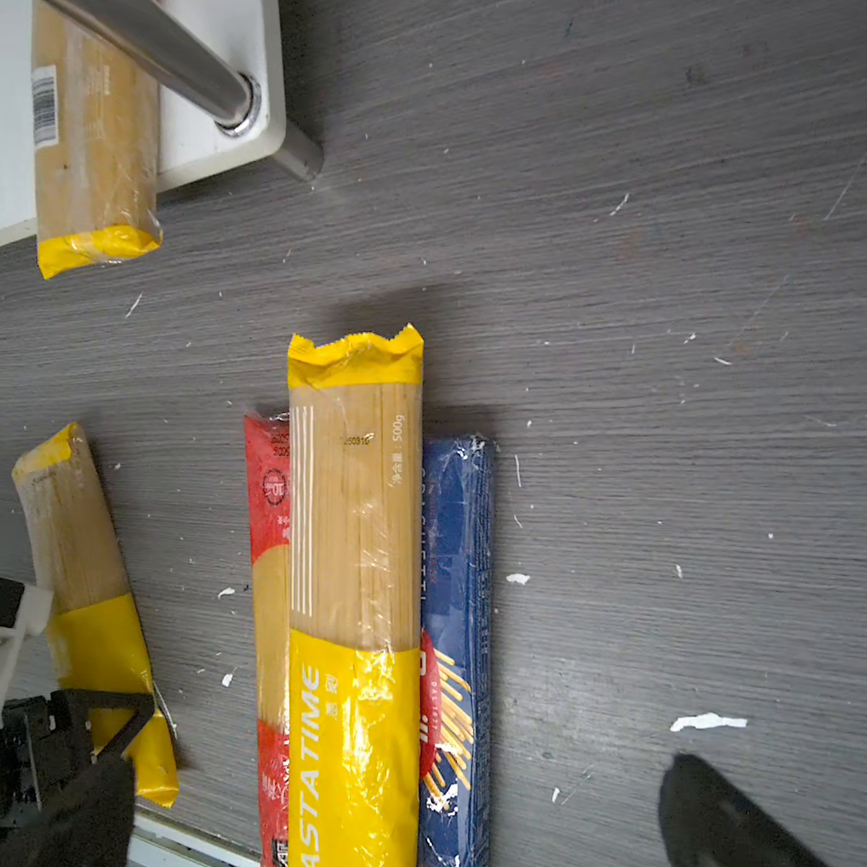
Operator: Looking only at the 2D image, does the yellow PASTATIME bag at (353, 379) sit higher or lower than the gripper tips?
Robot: higher
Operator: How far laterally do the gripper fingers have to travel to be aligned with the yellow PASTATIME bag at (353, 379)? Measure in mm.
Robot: 35 millimeters to the left
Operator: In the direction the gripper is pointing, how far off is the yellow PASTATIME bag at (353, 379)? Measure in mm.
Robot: 216 millimeters
